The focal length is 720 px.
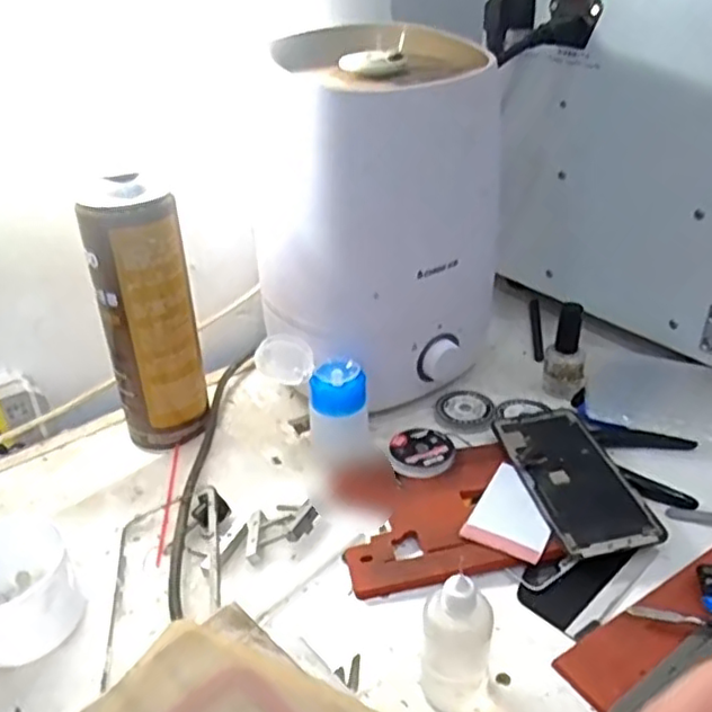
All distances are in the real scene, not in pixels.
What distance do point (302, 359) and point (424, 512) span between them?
146mm

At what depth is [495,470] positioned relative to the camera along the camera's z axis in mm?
498

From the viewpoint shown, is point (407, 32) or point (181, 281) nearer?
point (181, 281)

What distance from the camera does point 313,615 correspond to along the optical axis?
1.382ft

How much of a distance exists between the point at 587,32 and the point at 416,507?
39.2 centimetres

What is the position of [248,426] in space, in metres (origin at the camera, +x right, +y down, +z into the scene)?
(-0.085, 0.056, 0.567)

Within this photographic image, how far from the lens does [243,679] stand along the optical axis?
218mm

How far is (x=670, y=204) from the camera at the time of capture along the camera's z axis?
0.557 m

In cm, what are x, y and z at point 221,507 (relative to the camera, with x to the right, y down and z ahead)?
(-8.7, 9.8, 46.6)

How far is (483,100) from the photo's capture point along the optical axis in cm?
49.3

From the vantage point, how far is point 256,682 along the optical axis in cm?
21.7

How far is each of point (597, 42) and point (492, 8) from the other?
90 millimetres

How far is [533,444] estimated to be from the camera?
0.509m

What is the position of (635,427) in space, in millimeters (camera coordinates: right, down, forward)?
(202, 52, 518)

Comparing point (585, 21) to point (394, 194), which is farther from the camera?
point (585, 21)

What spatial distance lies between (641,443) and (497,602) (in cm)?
17.6

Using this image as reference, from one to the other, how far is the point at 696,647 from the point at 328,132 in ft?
1.192

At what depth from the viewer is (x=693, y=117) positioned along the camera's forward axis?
521mm

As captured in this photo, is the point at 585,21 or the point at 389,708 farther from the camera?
the point at 585,21

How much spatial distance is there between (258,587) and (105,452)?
0.612 ft

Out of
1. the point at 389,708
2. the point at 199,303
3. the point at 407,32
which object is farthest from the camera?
the point at 199,303

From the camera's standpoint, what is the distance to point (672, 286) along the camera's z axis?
1.915ft

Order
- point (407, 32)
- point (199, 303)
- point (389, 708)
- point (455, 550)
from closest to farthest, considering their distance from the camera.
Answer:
point (389, 708) → point (455, 550) → point (407, 32) → point (199, 303)
